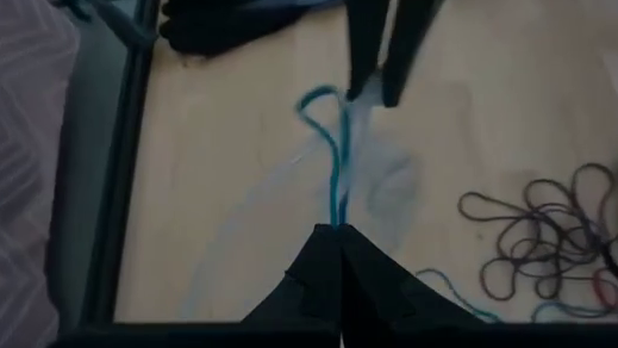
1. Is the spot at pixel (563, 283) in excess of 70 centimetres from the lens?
no
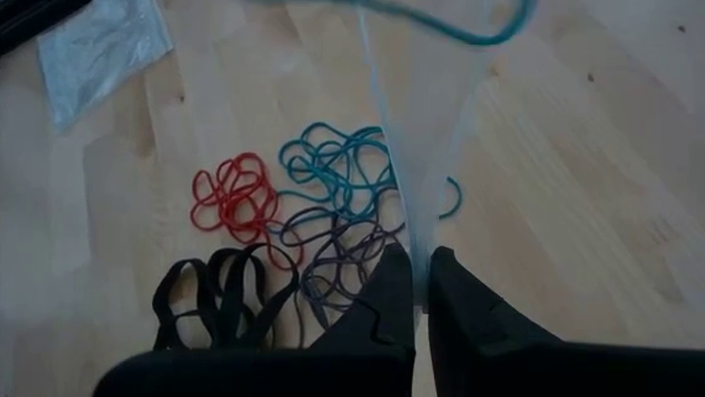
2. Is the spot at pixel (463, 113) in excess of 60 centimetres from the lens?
no
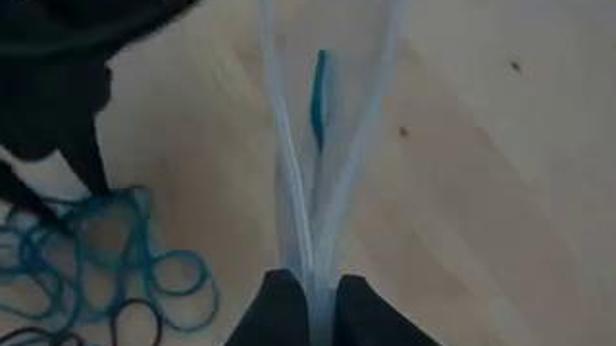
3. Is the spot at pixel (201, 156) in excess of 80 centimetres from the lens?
no
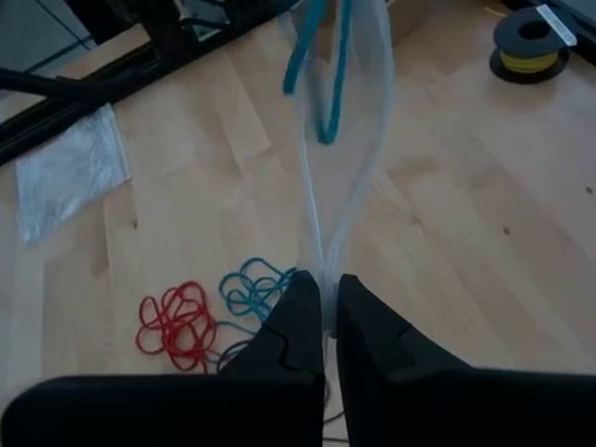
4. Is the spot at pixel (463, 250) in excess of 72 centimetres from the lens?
no
